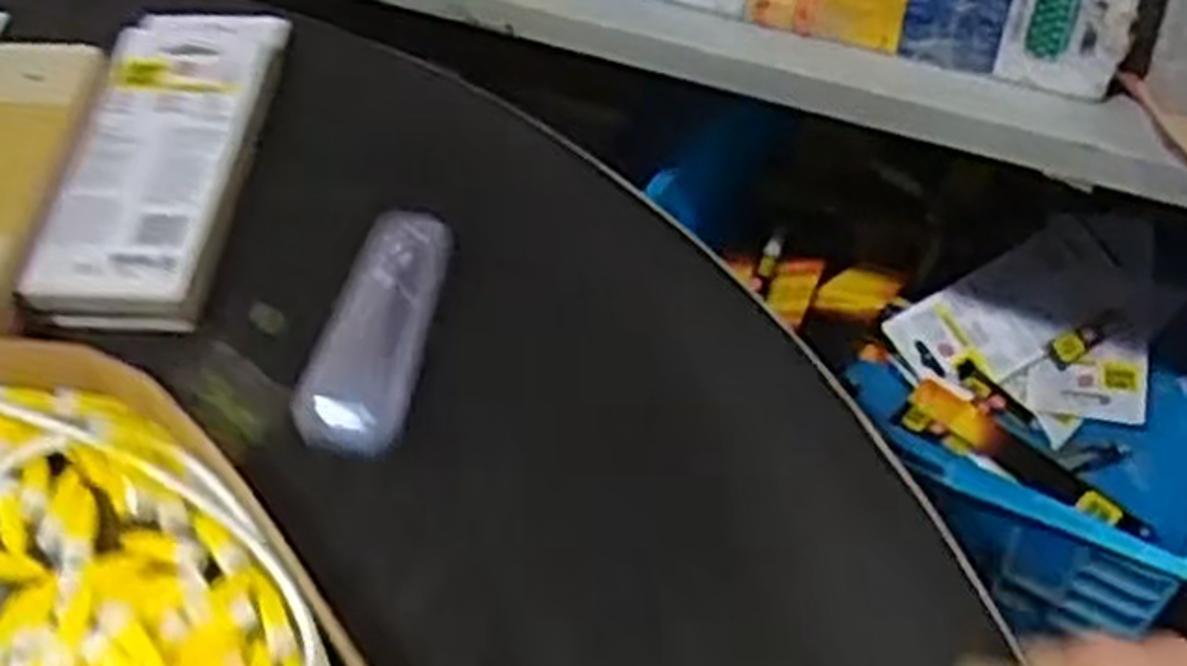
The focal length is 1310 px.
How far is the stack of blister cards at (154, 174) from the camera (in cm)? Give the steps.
Edges: (204, 14), (99, 330)
Real span ~ 15.2 cm
Apparent span = sqrt((204 - 99)**2 + (330 - 14)**2) = 333 px
Depth = focal length * real span / apparent span = 1310 * 15.2 / 333 = 59.8 cm
